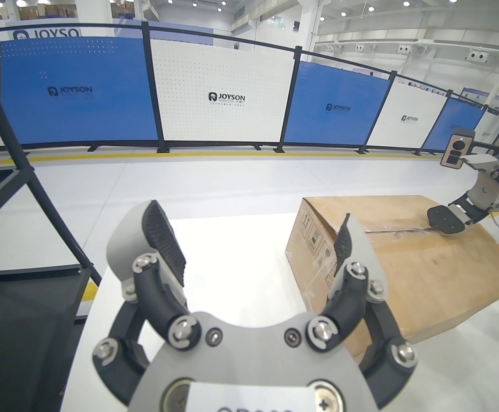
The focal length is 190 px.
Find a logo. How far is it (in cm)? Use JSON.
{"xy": [226, 99], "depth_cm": 207.3}
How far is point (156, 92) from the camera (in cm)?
183.1
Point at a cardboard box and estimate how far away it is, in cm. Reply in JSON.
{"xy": [442, 279], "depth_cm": 22.6}
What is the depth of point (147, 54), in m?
1.623
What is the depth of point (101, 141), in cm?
195.7
